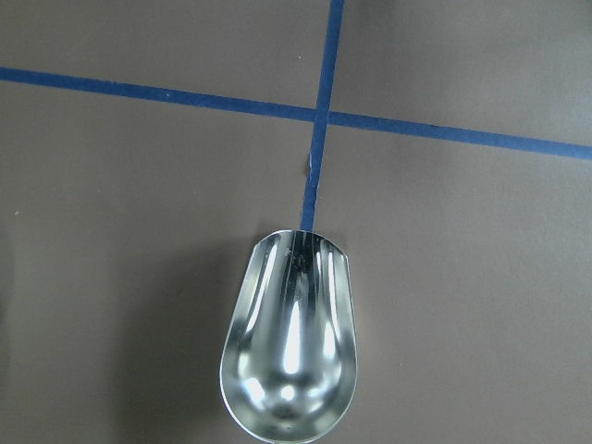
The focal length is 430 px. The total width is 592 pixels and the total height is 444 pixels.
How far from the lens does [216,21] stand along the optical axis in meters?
0.325

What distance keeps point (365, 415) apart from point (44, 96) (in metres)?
0.356

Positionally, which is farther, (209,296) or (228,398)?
(209,296)

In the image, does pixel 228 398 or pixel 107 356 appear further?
pixel 107 356

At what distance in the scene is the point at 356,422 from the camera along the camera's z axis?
346 millimetres

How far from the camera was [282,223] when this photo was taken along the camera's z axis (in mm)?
335

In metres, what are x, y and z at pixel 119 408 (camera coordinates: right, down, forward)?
(-0.143, 0.151, 0.344)

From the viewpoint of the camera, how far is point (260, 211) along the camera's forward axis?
33.5 cm

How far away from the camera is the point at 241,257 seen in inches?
13.27

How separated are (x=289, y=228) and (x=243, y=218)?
36 millimetres

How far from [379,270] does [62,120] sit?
0.272m

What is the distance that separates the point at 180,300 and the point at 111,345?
0.219 feet

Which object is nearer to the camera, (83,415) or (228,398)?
(228,398)

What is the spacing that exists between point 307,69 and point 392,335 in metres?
0.219

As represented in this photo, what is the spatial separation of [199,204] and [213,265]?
0.159ft

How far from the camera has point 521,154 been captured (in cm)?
33.3

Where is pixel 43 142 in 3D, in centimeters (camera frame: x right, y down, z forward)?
(-19.6, -6.0, 33.0)

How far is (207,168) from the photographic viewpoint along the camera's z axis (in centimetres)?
33.2

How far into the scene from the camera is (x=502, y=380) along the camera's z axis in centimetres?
34.5

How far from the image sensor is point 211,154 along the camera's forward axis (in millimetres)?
332

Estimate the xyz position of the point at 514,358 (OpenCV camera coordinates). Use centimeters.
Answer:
(17.5, 11.1, 34.4)
